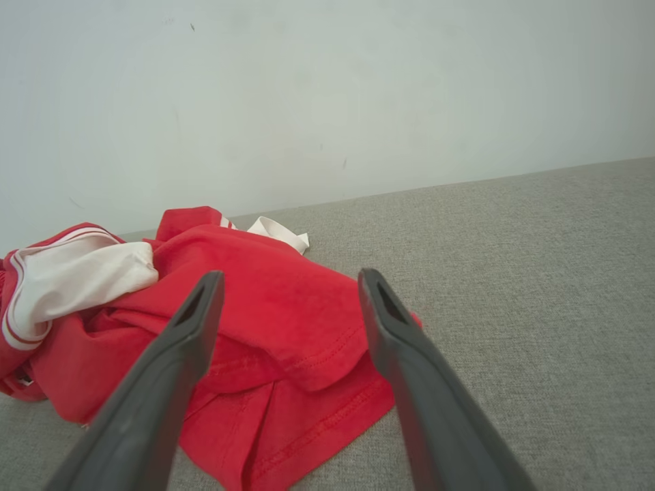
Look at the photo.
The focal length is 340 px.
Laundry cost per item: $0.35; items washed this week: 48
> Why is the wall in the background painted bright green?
It isn't; it's a plain whitish wall
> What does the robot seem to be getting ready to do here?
Pick up or fold the clothing
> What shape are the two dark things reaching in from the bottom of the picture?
Long and tapered
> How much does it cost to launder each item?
$0.35
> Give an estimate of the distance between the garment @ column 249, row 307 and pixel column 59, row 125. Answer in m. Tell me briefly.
Around 0.63 metres, point to point.
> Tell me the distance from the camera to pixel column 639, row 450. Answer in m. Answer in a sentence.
It's about 0.14 metres away.
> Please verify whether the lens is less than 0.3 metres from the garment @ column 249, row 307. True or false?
true
